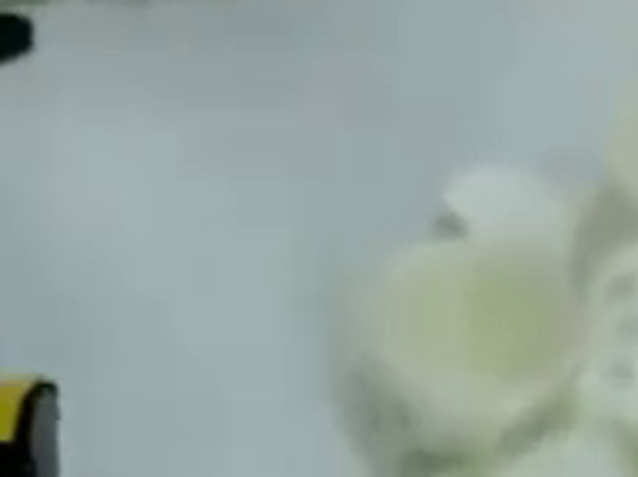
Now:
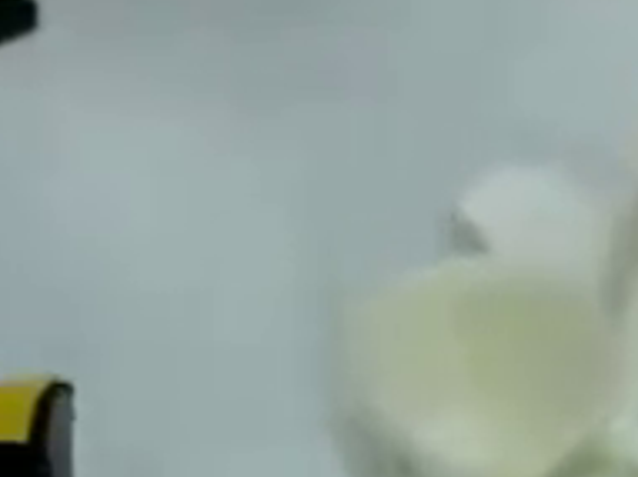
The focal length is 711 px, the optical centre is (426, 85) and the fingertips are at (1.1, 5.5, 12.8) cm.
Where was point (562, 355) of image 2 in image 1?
[535, 319]
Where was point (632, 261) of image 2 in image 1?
[596, 244]
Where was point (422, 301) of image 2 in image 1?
[413, 273]
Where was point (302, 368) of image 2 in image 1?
[301, 347]
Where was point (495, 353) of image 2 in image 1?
[478, 317]
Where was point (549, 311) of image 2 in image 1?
[523, 283]
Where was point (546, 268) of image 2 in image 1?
[520, 249]
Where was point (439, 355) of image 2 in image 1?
[431, 318]
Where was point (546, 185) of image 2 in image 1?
[519, 182]
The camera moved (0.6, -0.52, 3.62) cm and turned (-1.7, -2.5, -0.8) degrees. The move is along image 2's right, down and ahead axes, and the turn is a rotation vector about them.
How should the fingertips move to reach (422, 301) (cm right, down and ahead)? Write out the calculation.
In image 1: (413, 273)
Lens distortion: small
Without the rotation = (413, 273) rotated by (1.7, 2.5, 0.8) degrees = (442, 251)
Shift in y = 251 - 301 = -50 px
Pixels from centre = 251 - 85 = 166 px
Depth = (focal length * move down - pixels from centre * move ahead) / shift = (711 * (-0.52) - 166 * 3.62) / (-50) = (-369.72 - 600.92) / (-50) = -970.64 / (-50) = 19.4 cm
Right of the camera ≈ -0.1 cm
Down from the camera ≈ 6.1 cm
Offset = (right, down, depth) - fingertips = (-0.1, 6.1, 19.4) - (1.1, 5.5, 12.8) = (-1.2, 0.6, 6.6) cm
Would the fingertips close on that exact spot? no
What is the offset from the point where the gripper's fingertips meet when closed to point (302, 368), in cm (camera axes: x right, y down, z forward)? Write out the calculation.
In image 1: (301, 347)
Lens distortion: large, but it has little effect on this depth
Without the rotation = (301, 347) rotated by (1.7, 2.5, 0.8) degrees = (330, 320)
Shift in y = 320 - 368 = -48 px
Pixels from centre = 320 - 85 = 235 px
Depth = (focal length * move down - pixels from centre * move ahead) / shift = (711 * (-0.52) - 235 * 3.62) / (-48) = (-369.72 - 850.7) / (-48) = -1220.42 / (-48) = 25.4 cm
Right of the camera ≈ -4.8 cm
Down from the camera ≈ 10.9 cm
Offset = (right, down, depth) - fingertips = (-4.8, 10.9, 25.4) - (1.1, 5.5, 12.8) = (-5.9, 5.4, 12.6) cm
Would the fingertips close on that exact spot? no
